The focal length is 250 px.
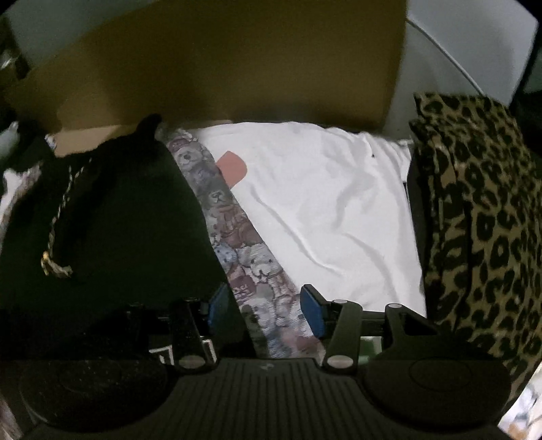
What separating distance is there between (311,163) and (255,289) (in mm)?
147

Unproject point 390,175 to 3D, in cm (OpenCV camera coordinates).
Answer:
(13.1, -5.7, 24.5)

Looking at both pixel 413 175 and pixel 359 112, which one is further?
pixel 359 112

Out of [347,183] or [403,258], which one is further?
[347,183]

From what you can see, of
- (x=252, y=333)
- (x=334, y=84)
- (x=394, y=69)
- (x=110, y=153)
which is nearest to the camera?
(x=252, y=333)

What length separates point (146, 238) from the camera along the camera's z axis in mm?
235

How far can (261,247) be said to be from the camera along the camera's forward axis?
8.72 inches

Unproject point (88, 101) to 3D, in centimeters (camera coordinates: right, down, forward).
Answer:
(-36.3, -25.4, 35.7)

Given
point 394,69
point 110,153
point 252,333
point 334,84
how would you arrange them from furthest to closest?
point 110,153 → point 334,84 → point 394,69 → point 252,333

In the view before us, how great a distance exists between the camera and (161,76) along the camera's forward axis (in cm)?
29.1

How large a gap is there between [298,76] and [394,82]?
0.373 feet

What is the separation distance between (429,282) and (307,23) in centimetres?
26.1

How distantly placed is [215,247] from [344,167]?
15.6 cm

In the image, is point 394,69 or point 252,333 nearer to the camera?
point 252,333

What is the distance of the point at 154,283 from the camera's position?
0.695ft

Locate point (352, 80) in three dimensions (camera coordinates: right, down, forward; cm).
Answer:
(9.5, -16.8, 23.8)

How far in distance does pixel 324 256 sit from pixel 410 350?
0.161 m

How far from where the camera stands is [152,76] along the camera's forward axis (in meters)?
0.293

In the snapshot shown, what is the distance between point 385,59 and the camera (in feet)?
0.655

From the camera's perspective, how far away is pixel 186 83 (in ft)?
0.965

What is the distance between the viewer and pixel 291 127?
0.954 feet

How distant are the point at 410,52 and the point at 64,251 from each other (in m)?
0.467

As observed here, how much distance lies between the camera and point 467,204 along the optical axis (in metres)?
0.142
